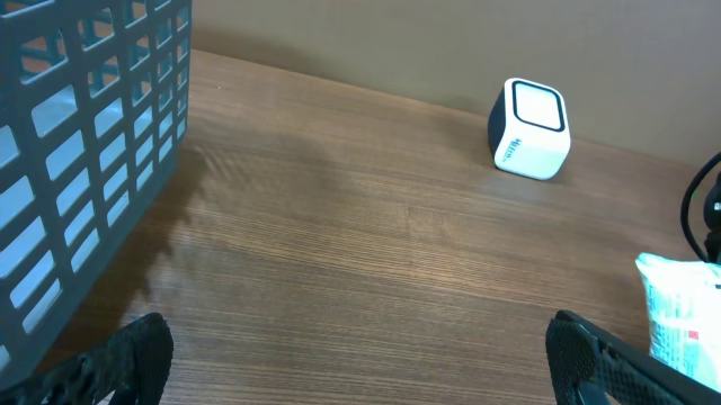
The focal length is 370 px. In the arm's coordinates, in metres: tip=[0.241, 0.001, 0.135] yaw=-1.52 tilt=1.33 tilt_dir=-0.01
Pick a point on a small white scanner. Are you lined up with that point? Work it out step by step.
Small white scanner: at (530, 134)
Spot straight below the gripper: below the picture
Offset right in the picture ~ 0.237 m
Offset up in the picture ~ 0.355 m
Picture right, in the arm's axes = (cos(yaw), sin(yaw)) = (cos(-1.52), sin(-1.52)) = (0.051, -0.999)
Picture up, in the arm's axes = (-sin(yaw), cos(yaw)) = (0.999, 0.051)
Move = offset right * picture right + offset up * picture up = 0.237 * (0.051, -0.999) + 0.355 * (0.999, 0.051) = (0.367, -0.219) m
New position = tip + move = (0.241, 0.001) + (0.367, -0.219) = (0.608, -0.218) m
Length of the move = sqrt(0.367**2 + (-0.219)**2) = 0.427 m
Lined up (within 0.02 m)? 0.427 >= 0.02, so no
